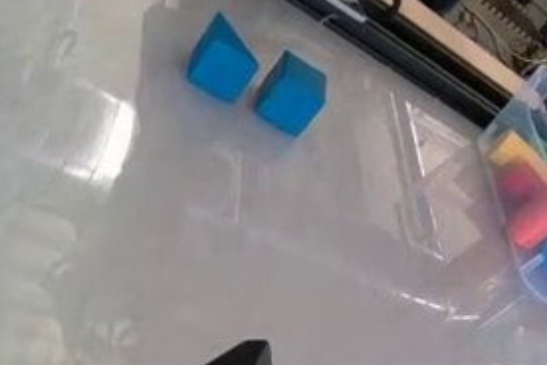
> Width across the blue block seen at (222, 60), please.
A. 0.032m
B. 0.022m
A
